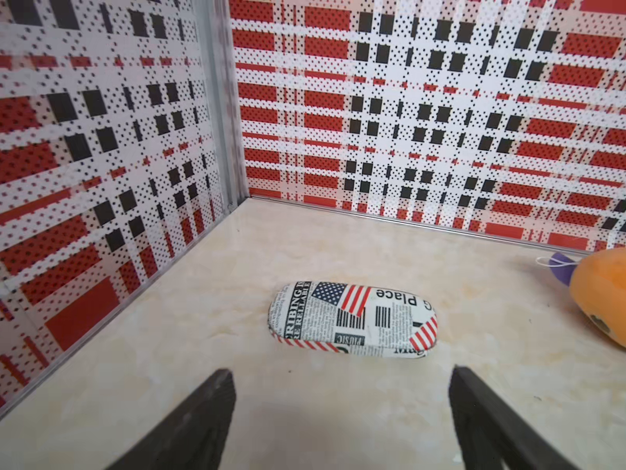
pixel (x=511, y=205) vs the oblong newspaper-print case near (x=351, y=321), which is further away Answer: Pixel (x=511, y=205).
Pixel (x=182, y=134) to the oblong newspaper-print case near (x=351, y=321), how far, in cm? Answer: 35.7 cm.
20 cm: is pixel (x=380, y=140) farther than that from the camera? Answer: Yes.
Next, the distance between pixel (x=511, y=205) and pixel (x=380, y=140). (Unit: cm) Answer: 26.5 cm.
